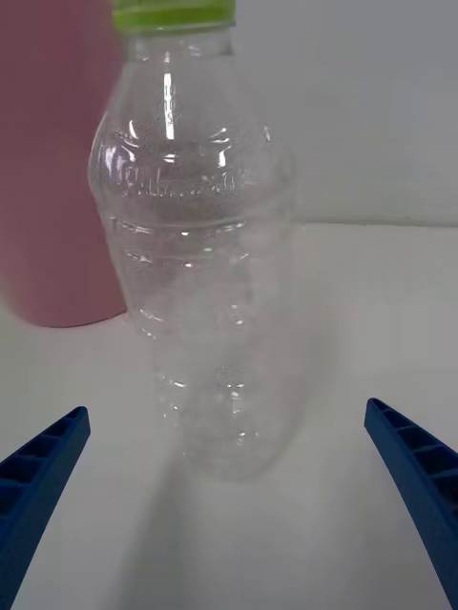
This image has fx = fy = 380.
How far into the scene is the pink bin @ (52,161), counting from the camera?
I'd say 0.224 m.
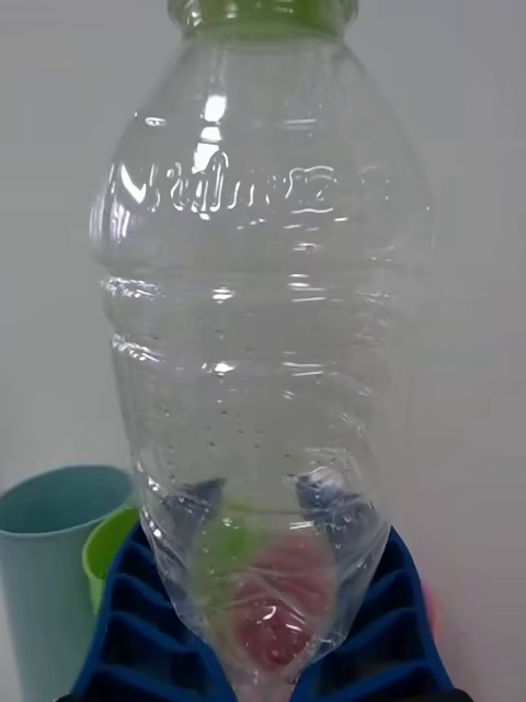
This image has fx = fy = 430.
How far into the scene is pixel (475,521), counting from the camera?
I'd say 0.417 m.
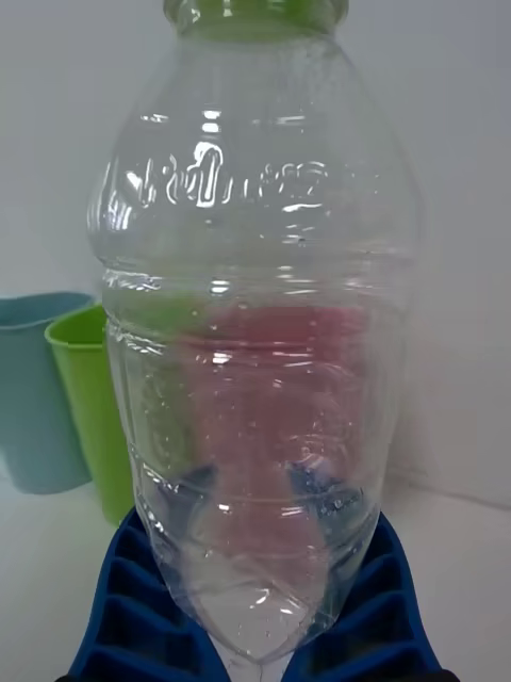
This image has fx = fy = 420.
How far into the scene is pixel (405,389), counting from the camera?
I'd say 0.447 m.
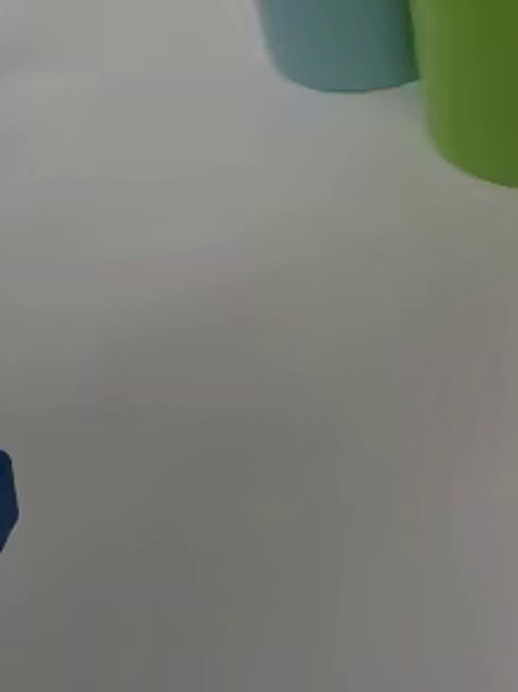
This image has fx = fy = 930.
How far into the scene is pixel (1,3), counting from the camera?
I'd say 0.819 m.
